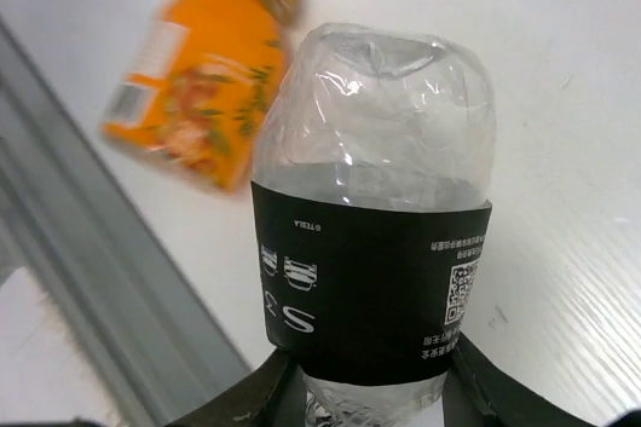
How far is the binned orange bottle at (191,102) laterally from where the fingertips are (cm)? For the binned orange bottle at (191,102): 7.9 centimeters left.
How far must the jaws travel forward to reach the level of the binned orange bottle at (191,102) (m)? 0.107 meters from the fingertips.
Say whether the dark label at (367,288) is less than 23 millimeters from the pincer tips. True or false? false
